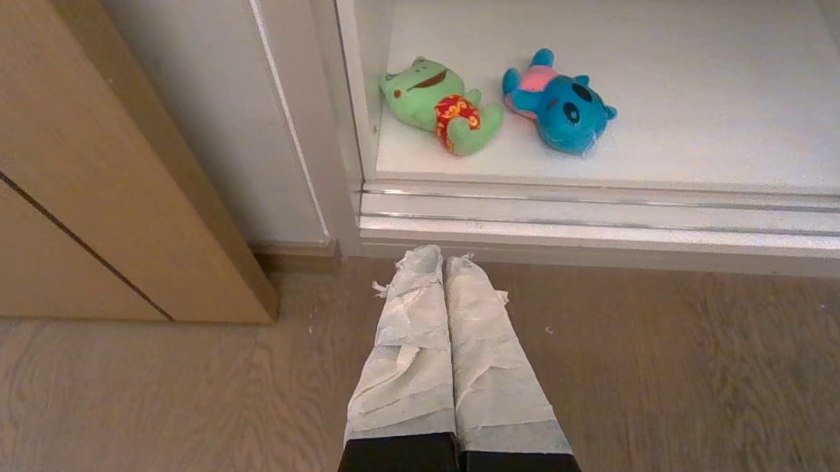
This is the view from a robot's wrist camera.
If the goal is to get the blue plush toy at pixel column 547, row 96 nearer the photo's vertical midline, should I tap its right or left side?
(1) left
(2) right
(2)

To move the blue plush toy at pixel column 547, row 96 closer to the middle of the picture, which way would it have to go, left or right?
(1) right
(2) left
(2)

